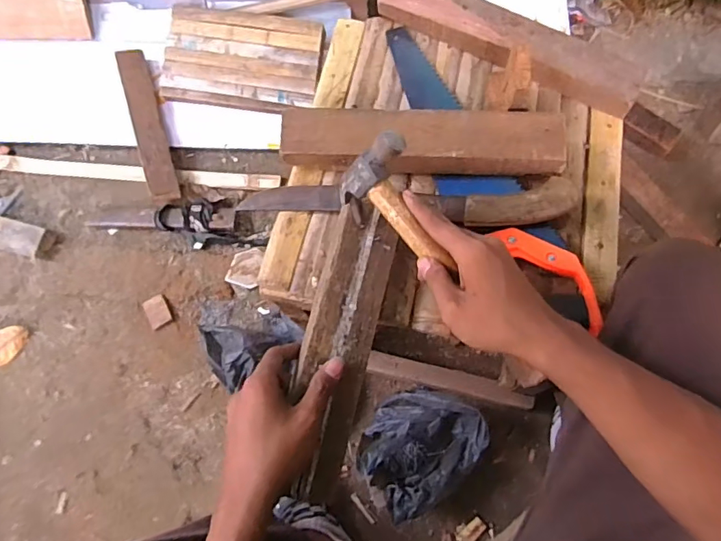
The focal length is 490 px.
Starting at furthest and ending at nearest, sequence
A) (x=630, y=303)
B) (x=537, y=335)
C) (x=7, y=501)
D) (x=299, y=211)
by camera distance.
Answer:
(x=7, y=501)
(x=299, y=211)
(x=630, y=303)
(x=537, y=335)

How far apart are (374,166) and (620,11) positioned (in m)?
1.074

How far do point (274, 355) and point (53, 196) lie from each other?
93.5 cm

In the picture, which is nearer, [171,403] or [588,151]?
[588,151]

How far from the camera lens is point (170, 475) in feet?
2.971

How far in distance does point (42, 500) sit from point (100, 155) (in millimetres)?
695

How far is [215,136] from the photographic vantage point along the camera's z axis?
1096 millimetres

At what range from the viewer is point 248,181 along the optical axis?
105.8 cm

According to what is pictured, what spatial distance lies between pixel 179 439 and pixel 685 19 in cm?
143.8

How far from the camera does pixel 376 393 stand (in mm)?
894

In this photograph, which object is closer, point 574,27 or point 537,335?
point 537,335

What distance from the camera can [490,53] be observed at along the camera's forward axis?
0.594m

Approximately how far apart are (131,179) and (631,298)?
3.322ft

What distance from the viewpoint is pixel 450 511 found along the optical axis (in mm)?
855

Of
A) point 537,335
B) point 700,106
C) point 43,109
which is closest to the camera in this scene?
point 537,335

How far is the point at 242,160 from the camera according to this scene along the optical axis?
1096mm

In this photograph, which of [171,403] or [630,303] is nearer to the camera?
[630,303]

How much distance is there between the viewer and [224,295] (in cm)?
100.7

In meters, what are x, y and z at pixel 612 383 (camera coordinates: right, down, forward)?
(0.185, 0.083, 0.347)

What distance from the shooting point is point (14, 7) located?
119.5cm

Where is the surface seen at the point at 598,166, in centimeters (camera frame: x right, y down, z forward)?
(27.5, -12.1, 54.7)

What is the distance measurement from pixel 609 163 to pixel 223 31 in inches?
34.60

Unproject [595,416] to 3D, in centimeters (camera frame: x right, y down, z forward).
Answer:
(18.0, 11.1, 36.2)
